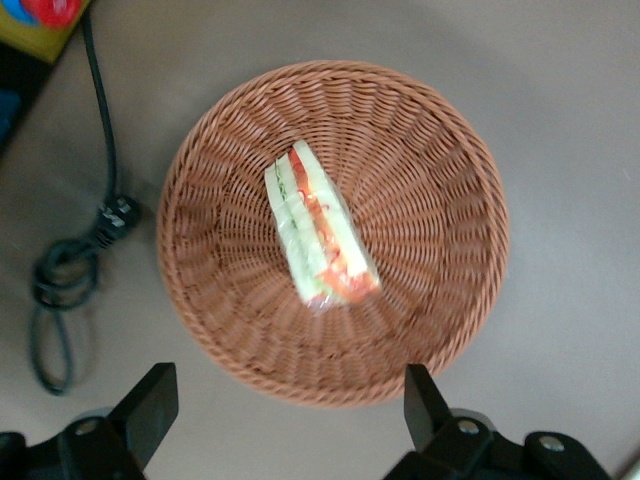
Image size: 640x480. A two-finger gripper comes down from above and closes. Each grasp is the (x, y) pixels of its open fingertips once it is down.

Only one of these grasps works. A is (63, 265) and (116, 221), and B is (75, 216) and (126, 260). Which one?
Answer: B

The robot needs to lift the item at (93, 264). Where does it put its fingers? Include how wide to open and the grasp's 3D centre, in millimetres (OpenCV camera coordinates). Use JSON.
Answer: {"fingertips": [[42, 231], [126, 263]], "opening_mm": 88, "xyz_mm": [-237, 3, 384]}

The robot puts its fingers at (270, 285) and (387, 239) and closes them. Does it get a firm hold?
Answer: Yes

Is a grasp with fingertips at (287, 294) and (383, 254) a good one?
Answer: Yes

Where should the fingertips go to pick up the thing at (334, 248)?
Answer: [[276, 287], [380, 226]]

